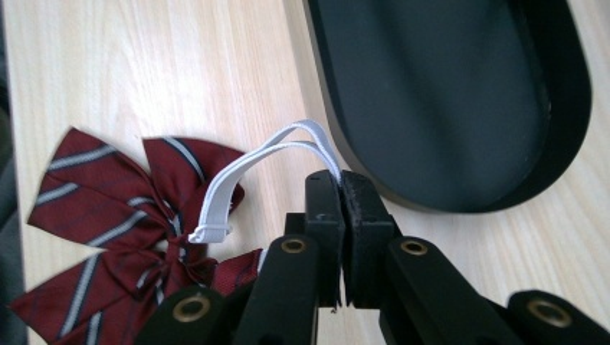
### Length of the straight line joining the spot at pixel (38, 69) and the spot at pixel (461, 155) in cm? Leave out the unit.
28.4

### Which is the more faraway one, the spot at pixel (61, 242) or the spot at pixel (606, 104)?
spot at pixel (606, 104)

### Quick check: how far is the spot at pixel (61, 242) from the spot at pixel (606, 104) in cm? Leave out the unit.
37.1

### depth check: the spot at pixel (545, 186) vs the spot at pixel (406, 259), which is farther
spot at pixel (545, 186)

